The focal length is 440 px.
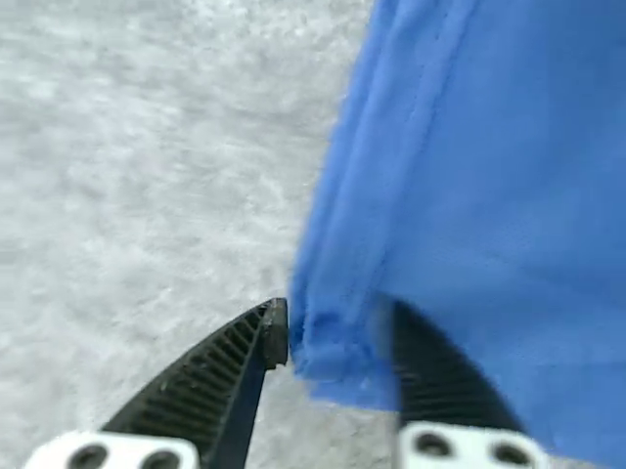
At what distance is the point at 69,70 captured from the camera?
127mm

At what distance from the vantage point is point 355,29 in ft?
0.397

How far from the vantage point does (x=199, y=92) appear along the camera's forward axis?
12.7 cm

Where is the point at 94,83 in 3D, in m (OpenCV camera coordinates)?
(-0.060, -0.042, 0.128)

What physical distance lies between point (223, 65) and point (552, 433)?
14.8cm

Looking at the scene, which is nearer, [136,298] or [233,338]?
[233,338]

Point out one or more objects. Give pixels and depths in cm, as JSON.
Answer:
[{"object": "blue shirt", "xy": [469, 176], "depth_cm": 12.3}]

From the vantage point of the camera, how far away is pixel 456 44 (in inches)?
4.57

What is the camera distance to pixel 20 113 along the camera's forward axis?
13.1 cm

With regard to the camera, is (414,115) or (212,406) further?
(414,115)

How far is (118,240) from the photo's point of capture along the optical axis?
13.9 centimetres

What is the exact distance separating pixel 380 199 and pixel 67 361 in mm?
117

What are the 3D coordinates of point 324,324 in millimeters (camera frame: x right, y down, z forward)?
(6, 28, 133)

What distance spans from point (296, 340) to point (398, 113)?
0.233ft

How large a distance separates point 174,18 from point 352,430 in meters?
0.140

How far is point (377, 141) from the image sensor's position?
0.123 m

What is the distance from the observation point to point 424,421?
8.1 cm
